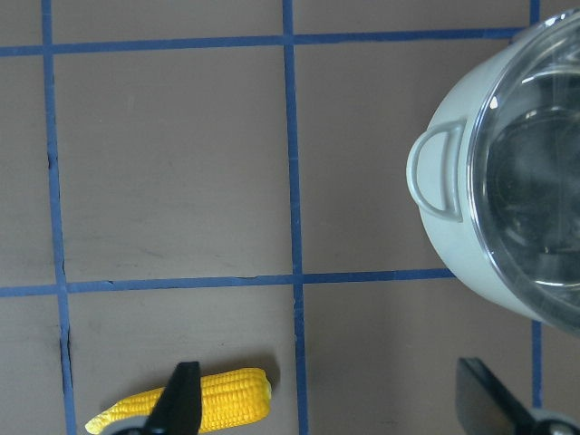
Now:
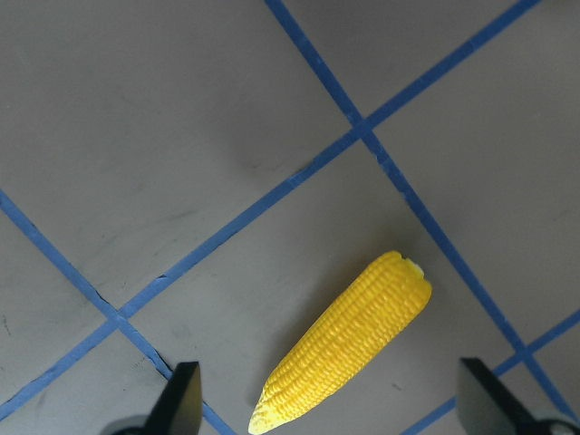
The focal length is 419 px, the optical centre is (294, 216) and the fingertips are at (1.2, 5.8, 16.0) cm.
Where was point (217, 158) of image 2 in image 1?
[199, 235]
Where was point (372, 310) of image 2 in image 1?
[220, 399]
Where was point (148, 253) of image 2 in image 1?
[113, 261]
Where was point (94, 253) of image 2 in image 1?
[81, 238]
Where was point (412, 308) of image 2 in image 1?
[246, 416]
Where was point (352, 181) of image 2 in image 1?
[270, 307]
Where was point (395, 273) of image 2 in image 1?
[251, 385]
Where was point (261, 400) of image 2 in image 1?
[109, 410]
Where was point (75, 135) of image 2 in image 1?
[126, 164]
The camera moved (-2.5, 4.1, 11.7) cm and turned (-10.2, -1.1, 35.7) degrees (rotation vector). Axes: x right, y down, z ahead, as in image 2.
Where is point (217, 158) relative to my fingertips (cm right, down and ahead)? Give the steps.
Match in image 1: (199, 235)
Lens distortion: small
Without the rotation = (199, 235) rotated by (10.2, 1.1, -35.7) degrees = (214, 214)
Shift in y = 214 - 158 = 56 px
Pixels from centre = 214 - 216 = -2 px
Depth = (focal length · move down - pixels from centre · move ahead) / shift = (419 · 4.1 - (-2) · 11.7) / 56 = (1717.9 - (-23.4)) / 56 = 1741.3 / 56 = 31.1 cm
Right of the camera = (x - centre x) · depth / focal length = (217 - 294) · 31.1 / 419 = -5.7 cm
Down from the camera = (y - centre y) · depth / focal length = (158 - 216) · 31.1 / 419 = -4.3 cm
Offset = (right, down, depth) - fingertips = (-5.7, -4.3, 31.1) - (1.2, 5.8, 16.0) = (-6.9, -10.1, 15.1) cm
Is that point where the fingertips would close? no
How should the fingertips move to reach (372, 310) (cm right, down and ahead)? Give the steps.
Match in image 1: (220, 399)
Lens distortion: small
Without the rotation = (220, 399) rotated by (10.2, 1.1, -35.7) degrees = (323, 325)
Shift in x = 323 - 372 = -49 px
Pixels from centre = 323 - 294 = 29 px
Depth = (focal length · move right - pixels from centre · move ahead) / shift = (419 · (-2.5) - 29 · 11.7) / (-49) = (-1047.5 - 339.3) / (-49) = -1386.8 / (-49) = 28.3 cm
Right of the camera = (x - centre x) · depth / focal length = (372 - 294) · 28.3 / 419 = 5.3 cm
Down from the camera = (y - centre y) · depth / focal length = (310 - 216) · 28.3 / 419 = 6.3 cm
Offset = (right, down, depth) - fingertips = (5.3, 6.3, 28.3) - (1.2, 5.8, 16.0) = (4.1, 0.5, 12.3) cm
Is that point where the fingertips would close? no
